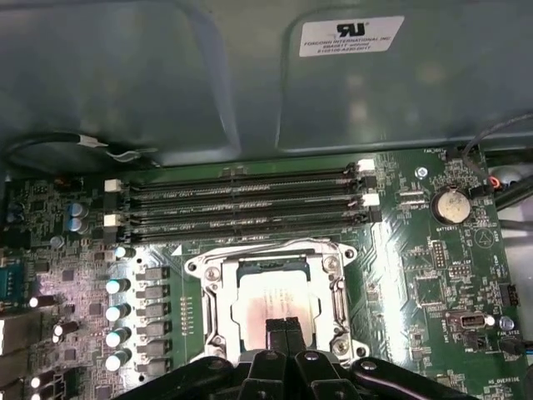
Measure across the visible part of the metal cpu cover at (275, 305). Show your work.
Actual size ~ 8.2 cm
Edge pixels: (203, 314), (345, 298)
Apparent size = sqrt((345 - 203)**2 + (314 - 298)**2) = 143 px
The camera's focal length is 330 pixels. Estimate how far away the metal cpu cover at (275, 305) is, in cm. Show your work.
Depth = focal length * actual size / apparent size = 330 * 8.2 / 143 = 18.9 cm
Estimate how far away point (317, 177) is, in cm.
20.5
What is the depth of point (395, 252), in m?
0.20
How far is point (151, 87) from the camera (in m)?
0.12
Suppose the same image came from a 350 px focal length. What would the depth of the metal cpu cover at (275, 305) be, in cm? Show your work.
Depth = focal length * actual size / apparent size = 350 * 8.2 / 143 = 20.1 cm
